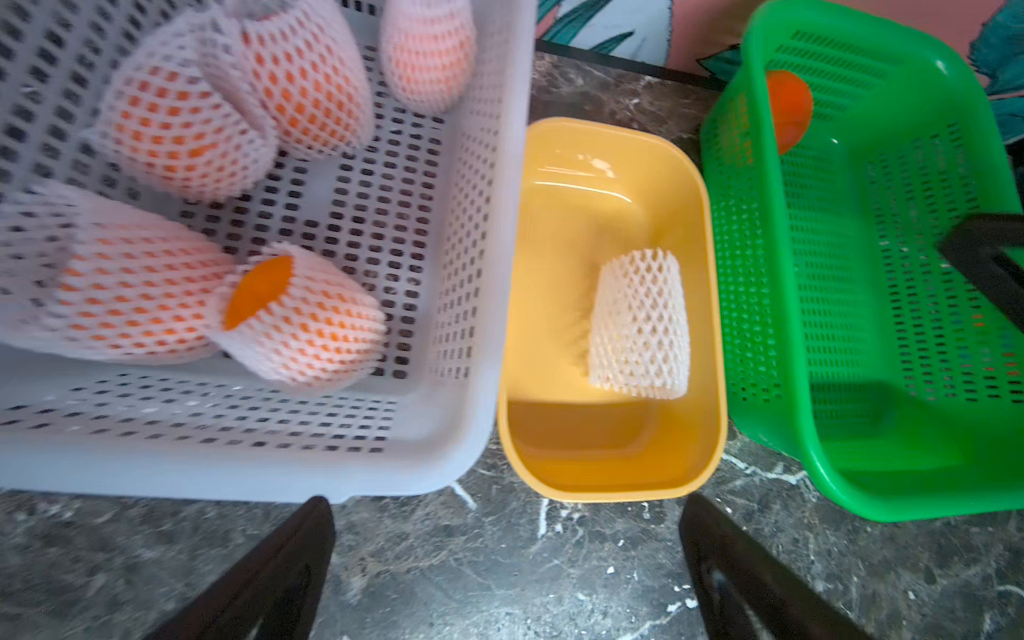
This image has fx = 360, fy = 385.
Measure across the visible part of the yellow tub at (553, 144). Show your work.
Physical size ~ 24.8 cm
Edges: (603, 502), (642, 132)
Size in pixels = sqrt((642 - 603)**2 + (502 - 132)**2) = 372 px
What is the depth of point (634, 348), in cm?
24.8
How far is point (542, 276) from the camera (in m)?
0.304
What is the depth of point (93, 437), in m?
0.147
